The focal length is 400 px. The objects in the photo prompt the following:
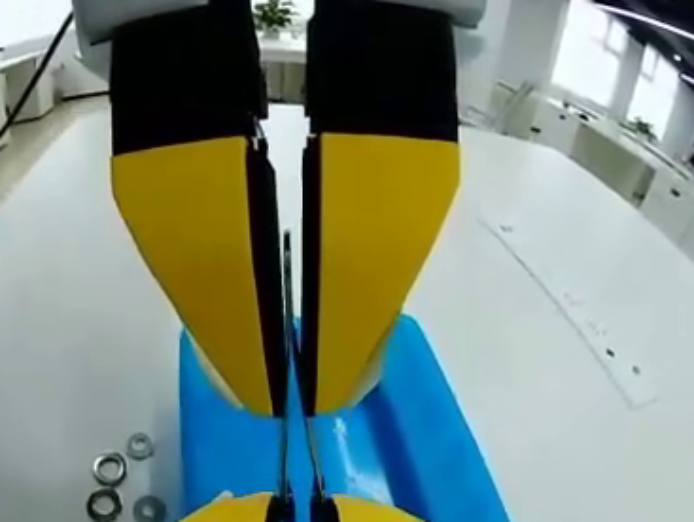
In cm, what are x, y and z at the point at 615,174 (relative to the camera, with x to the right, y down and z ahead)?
(209.8, -74.1, 257.3)

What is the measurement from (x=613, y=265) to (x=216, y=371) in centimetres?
56.2

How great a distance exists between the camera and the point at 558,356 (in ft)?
0.958

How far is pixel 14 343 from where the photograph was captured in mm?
199

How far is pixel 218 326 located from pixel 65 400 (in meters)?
0.198

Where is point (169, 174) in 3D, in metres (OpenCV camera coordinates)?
(-0.025, -0.013, 0.052)

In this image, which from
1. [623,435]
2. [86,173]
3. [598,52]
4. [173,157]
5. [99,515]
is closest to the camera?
[173,157]

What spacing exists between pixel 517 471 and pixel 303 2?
4.190m

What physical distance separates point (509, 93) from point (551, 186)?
322.6cm

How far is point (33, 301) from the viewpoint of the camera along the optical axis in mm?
234

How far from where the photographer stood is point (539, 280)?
0.382m

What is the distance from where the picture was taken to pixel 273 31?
2.739m

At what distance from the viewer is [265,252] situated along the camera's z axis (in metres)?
0.060

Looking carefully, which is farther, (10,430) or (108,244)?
(108,244)

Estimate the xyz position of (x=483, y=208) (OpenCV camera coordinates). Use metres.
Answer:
(0.178, -0.071, 0.501)

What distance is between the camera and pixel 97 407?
0.597 feet

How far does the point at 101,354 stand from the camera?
0.212m

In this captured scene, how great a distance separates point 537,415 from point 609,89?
565.8cm

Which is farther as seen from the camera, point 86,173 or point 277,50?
point 277,50

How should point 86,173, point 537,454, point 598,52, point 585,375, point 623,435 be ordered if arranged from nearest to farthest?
point 537,454, point 623,435, point 585,375, point 86,173, point 598,52

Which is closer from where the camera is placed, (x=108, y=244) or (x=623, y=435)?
(x=623, y=435)

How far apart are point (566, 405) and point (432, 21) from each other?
283 millimetres

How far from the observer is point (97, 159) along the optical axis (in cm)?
45.7
